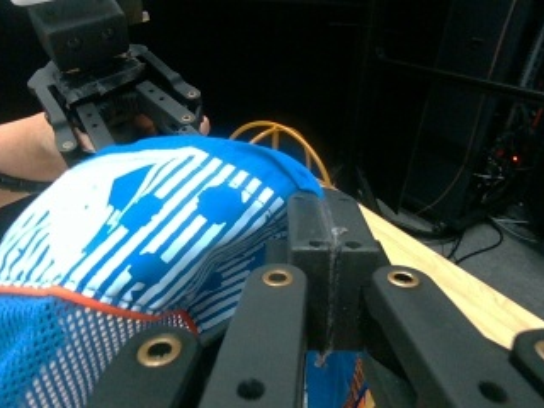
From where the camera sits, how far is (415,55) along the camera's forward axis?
1.44 m

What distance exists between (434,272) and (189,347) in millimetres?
601

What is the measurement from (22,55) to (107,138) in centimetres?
108.9

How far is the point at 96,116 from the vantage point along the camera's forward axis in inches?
8.46

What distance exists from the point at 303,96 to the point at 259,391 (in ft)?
5.07

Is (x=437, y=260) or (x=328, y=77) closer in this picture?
(x=437, y=260)

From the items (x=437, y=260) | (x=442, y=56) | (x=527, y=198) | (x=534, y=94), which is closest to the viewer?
(x=437, y=260)

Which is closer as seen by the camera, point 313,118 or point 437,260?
point 437,260

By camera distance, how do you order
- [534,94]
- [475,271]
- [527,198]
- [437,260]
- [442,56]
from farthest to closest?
[527,198]
[475,271]
[442,56]
[534,94]
[437,260]

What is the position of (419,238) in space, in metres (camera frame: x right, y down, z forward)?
(0.714, 0.169, 1.772)

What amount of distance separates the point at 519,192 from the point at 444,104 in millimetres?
870

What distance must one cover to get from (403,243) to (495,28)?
102.5 centimetres

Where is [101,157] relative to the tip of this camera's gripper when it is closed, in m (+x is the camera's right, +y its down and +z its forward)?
(-0.074, -0.023, 0.023)

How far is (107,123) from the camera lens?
0.751 ft

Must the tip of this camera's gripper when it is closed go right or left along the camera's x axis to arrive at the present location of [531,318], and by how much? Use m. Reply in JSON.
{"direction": "right", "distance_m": 0.352}

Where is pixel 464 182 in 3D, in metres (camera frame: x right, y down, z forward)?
(0.822, -0.091, 1.547)

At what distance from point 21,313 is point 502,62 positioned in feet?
5.00

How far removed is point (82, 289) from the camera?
90mm

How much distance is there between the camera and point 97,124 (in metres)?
0.21

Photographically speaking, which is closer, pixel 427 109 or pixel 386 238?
pixel 386 238

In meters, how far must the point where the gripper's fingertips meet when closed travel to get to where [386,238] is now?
0.59

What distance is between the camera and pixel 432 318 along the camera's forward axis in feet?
0.20

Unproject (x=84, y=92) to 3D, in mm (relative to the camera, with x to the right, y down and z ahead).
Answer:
(-109, -65, 217)

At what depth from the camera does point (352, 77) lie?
1.56 metres

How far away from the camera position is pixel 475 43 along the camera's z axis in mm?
1284

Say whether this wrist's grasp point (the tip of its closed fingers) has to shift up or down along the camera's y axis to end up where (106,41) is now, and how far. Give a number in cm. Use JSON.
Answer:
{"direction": "up", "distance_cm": 10.2}

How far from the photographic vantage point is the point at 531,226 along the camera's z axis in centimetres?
171.8
